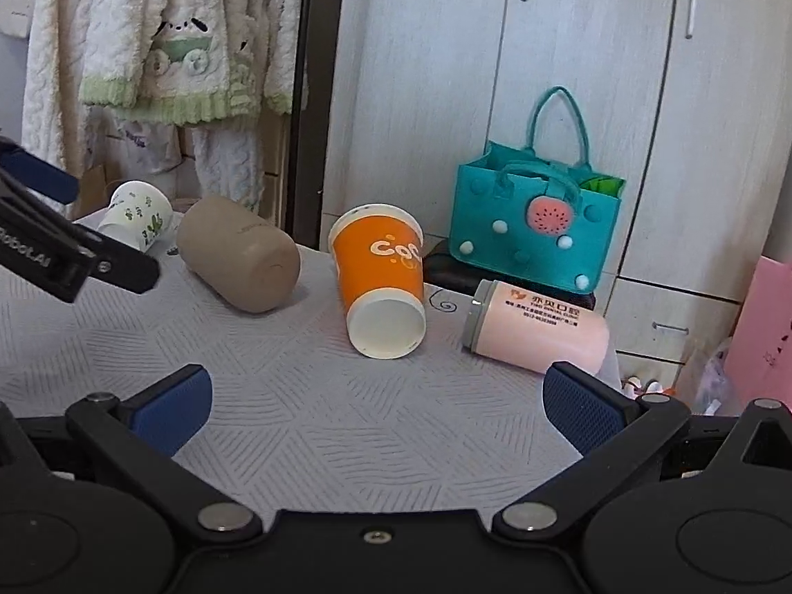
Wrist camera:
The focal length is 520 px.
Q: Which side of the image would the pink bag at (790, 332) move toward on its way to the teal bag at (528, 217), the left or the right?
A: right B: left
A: B
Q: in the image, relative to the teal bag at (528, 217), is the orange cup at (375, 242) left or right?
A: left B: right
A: A
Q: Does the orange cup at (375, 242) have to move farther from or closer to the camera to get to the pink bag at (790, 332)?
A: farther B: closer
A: A
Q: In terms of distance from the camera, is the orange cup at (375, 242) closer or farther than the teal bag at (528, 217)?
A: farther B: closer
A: B
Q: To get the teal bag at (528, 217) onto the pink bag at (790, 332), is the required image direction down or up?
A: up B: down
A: B
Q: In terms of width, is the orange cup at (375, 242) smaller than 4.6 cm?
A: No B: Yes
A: A
